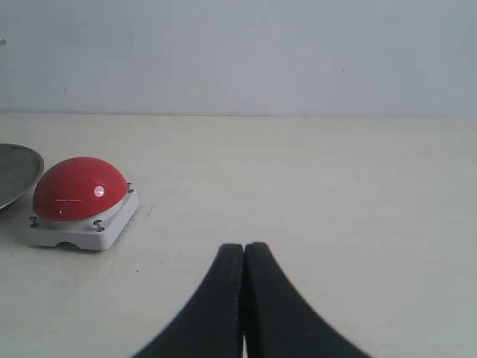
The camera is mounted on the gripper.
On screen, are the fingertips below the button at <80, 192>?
Yes.

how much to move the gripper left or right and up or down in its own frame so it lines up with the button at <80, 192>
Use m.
It's 0.151m left and 0.094m down in the gripper's frame.

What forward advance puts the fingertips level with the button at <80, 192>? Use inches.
About 10.3in along the axis.

